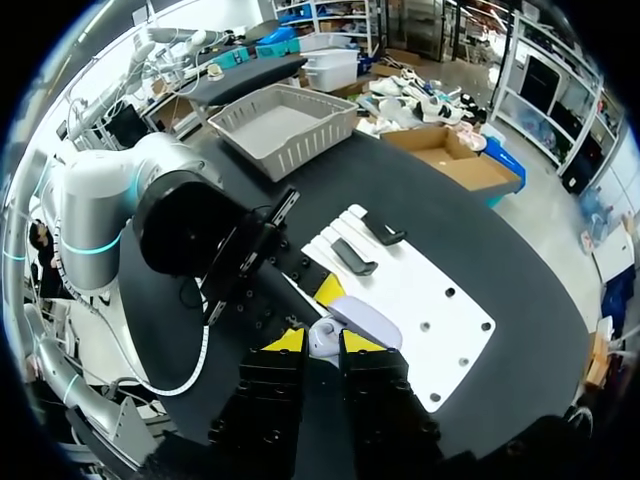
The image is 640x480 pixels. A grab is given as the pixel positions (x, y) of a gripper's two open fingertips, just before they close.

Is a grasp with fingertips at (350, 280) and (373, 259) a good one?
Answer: Yes

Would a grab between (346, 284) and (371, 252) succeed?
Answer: Yes

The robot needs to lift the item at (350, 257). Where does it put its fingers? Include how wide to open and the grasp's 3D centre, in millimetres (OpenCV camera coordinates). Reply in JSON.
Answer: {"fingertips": [[345, 237], [357, 288]], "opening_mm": 77, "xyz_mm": [37, 15, 284]}

